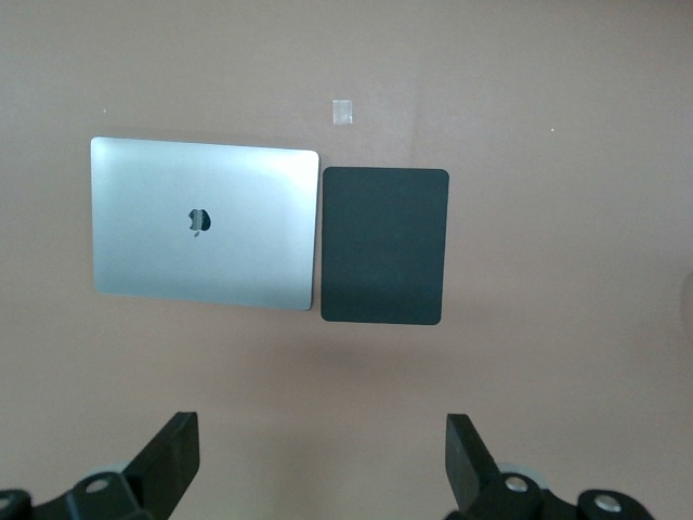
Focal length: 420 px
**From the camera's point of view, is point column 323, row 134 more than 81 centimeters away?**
No

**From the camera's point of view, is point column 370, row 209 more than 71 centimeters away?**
No

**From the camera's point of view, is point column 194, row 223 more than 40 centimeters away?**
Yes

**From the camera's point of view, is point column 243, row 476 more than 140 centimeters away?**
No

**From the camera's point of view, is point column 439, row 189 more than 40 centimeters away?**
Yes

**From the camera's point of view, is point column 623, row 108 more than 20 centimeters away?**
Yes

